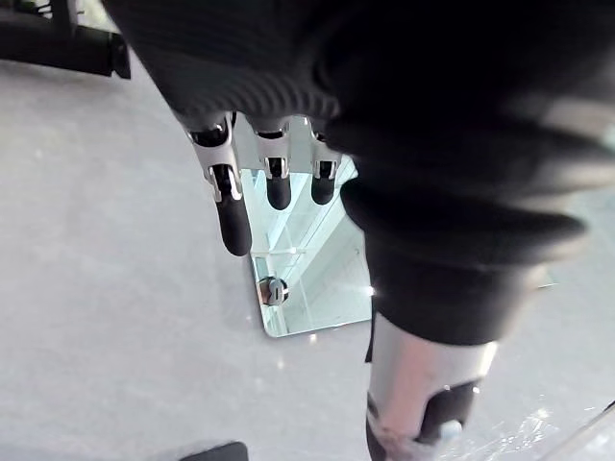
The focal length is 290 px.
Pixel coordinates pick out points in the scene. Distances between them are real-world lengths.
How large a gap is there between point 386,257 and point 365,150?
0.026 metres

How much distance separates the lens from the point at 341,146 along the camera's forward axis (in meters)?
0.066

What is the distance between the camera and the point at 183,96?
0.255ft

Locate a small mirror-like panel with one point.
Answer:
(308,278)

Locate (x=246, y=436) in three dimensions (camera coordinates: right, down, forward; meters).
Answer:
(-0.061, 0.175, 0.260)

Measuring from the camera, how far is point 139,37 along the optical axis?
0.063 meters

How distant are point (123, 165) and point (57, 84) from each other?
152 mm

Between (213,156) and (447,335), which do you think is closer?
(447,335)

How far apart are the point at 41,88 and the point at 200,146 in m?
0.402

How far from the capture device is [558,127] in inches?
1.88

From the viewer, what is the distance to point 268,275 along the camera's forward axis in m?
0.350

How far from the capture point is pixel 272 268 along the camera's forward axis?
356 mm

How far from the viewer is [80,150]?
0.334 meters

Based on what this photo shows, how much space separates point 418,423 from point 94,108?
47.9 cm

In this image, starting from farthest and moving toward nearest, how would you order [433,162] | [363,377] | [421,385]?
[363,377] > [421,385] > [433,162]

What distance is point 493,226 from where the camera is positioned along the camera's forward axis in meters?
0.057

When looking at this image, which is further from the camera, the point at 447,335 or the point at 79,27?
the point at 79,27

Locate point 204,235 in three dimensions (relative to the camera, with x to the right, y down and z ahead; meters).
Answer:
(-0.132, -0.005, 0.344)
